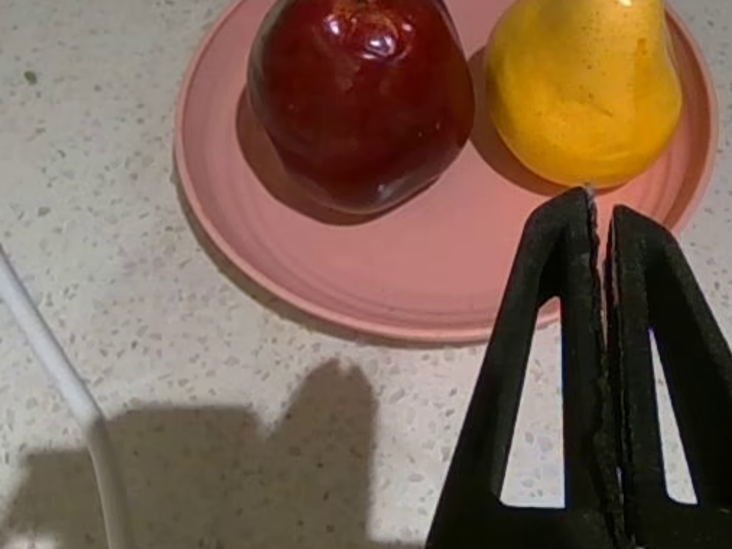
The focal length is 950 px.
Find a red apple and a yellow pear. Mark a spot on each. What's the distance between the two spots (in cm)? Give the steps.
Red apple: pixel (358, 75), depth ≈ 27.4 cm
Yellow pear: pixel (584, 83), depth ≈ 29.5 cm
Gap across the image ≈ 6.7 cm
Depth gap = 29.5 - 27.4 = 2.1 cm
Distance = √(gap across the image² + depth gap²) = √(6.7² + 2.1²) = 7.0 cm
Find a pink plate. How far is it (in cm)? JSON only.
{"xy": [397, 273], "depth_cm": 31.8}
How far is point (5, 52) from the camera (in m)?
0.367
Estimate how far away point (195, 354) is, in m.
0.306
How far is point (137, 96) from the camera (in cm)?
36.0
